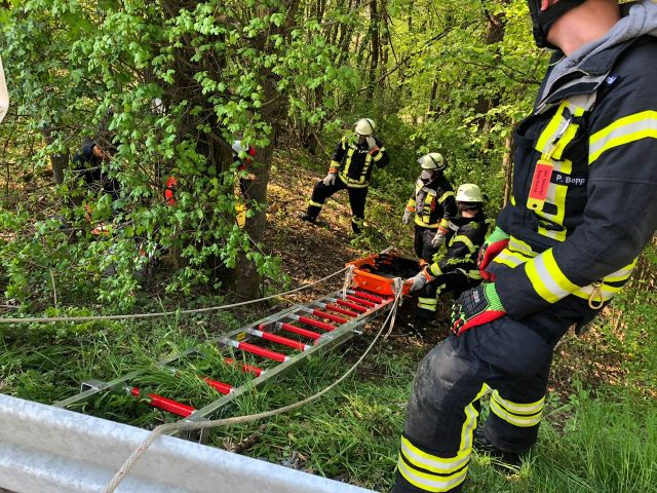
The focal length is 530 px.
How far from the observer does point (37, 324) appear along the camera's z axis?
3.39 meters

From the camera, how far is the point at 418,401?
214 centimetres

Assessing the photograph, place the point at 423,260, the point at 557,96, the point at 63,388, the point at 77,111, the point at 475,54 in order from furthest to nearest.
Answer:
the point at 423,260 → the point at 475,54 → the point at 77,111 → the point at 63,388 → the point at 557,96

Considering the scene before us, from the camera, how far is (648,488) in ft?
7.95

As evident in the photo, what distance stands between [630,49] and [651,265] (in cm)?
478

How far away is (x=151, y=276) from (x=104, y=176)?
3.20 feet

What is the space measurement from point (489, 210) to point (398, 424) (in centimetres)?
652

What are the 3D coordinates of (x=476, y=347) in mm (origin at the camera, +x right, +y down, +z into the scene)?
(580, 396, 2068)

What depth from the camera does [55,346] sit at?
334 cm

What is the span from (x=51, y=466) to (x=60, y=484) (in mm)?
59

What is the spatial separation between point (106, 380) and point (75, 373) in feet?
0.57

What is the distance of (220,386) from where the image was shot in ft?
10.2

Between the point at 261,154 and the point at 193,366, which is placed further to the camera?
the point at 261,154

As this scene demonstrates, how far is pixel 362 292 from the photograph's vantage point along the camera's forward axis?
571 centimetres

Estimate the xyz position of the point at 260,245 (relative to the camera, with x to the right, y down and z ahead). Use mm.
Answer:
(-526, -4, 4070)

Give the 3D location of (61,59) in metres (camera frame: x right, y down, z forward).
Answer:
(-1.87, -1.31, 3.71)

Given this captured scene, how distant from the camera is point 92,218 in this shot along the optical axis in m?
3.91

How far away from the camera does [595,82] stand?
69.1 inches

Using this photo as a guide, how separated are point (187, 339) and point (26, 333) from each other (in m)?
0.99

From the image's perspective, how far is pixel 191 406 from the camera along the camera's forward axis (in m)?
3.02

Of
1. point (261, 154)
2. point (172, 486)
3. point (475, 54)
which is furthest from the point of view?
point (475, 54)

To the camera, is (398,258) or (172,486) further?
(398,258)

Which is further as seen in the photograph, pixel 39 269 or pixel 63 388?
pixel 39 269
